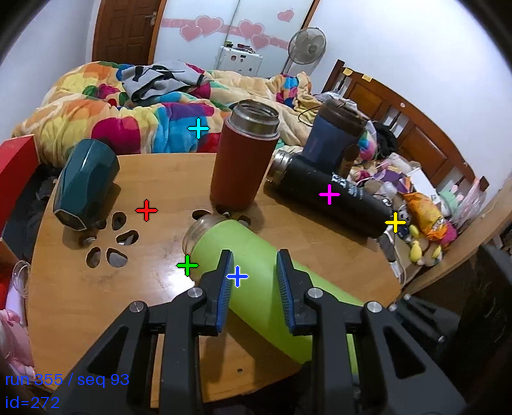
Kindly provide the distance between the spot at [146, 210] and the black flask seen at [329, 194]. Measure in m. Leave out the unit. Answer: 0.244
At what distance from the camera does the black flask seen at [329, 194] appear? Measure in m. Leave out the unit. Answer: 0.267
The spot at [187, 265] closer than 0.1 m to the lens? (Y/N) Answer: N
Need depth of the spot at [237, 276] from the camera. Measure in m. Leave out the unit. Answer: 0.128
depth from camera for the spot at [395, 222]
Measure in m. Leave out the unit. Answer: 0.742
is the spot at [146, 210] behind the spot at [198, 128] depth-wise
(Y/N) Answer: N
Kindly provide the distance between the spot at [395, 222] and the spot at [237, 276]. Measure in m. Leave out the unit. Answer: 0.899
